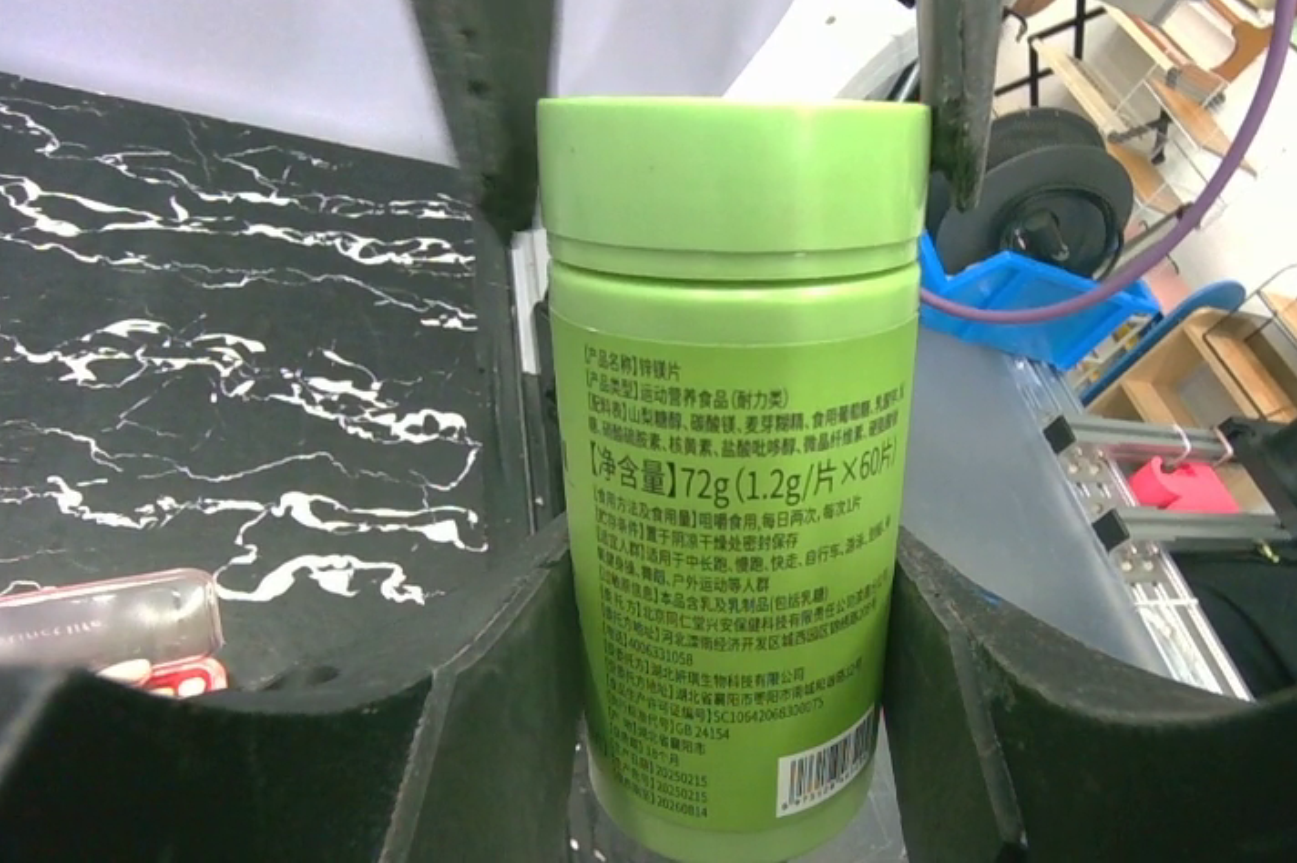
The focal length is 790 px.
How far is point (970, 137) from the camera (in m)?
0.096
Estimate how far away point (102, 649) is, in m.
0.350
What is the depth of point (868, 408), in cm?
9.4
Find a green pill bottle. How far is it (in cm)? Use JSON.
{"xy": [733, 212], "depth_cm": 7.9}
